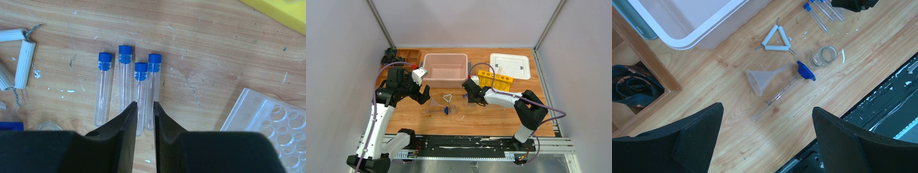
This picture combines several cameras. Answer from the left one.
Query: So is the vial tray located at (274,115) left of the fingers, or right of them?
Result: Looks like right.
